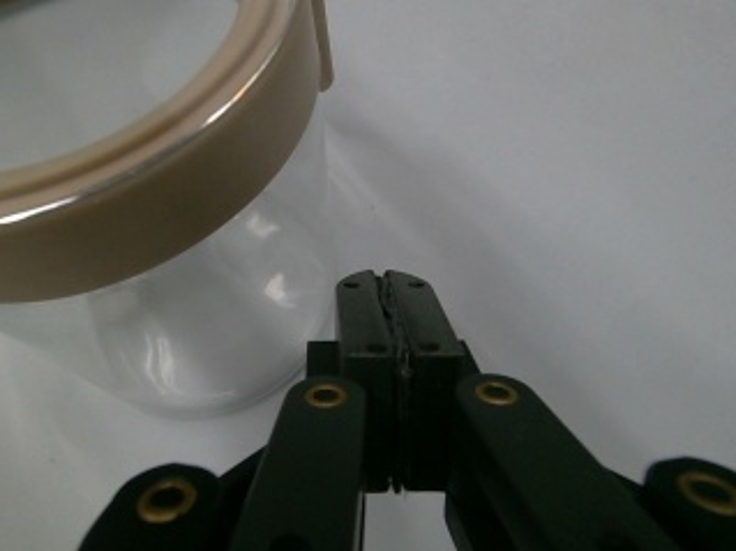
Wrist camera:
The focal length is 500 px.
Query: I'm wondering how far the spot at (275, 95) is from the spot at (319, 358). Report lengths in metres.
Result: around 0.044 metres
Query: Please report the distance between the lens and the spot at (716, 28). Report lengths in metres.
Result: around 0.201 metres
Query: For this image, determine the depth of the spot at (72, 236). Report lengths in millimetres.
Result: around 62 millimetres
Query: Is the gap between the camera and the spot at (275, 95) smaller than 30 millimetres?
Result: no
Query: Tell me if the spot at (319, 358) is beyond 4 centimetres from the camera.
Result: yes
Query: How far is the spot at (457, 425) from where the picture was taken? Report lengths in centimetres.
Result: around 7.0 centimetres
